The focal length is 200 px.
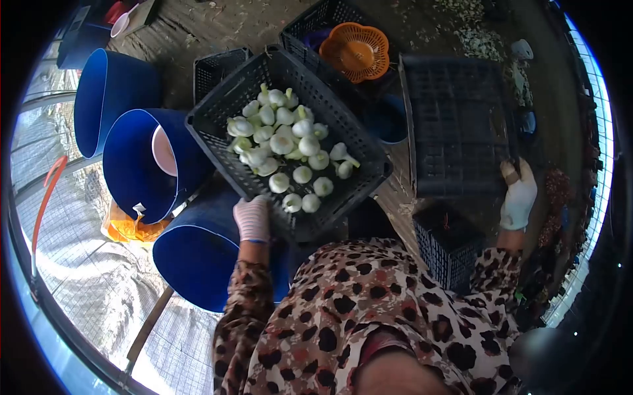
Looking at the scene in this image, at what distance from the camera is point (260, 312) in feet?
1.106

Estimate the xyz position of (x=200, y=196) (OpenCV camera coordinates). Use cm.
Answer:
(-72.5, -5.0, 111.7)

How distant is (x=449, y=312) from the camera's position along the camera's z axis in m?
0.188

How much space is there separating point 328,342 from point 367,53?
3.088 feet

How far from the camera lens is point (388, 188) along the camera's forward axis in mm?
1255

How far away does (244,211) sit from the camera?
1.359 feet

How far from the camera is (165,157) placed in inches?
38.96

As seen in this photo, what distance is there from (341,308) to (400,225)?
49.11 inches

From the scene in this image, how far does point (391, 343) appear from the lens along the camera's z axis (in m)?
0.164

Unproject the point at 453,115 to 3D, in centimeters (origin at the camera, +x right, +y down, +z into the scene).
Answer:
(25.2, -16.4, 28.6)

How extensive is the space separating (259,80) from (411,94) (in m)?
0.420

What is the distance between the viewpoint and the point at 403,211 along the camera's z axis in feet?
4.311

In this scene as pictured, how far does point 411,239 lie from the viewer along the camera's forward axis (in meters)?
1.409

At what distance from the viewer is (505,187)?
250 mm

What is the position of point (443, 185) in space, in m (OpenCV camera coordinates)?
(0.225, -0.034, 0.312)

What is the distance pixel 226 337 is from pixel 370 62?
98.1 cm

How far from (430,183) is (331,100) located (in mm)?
286
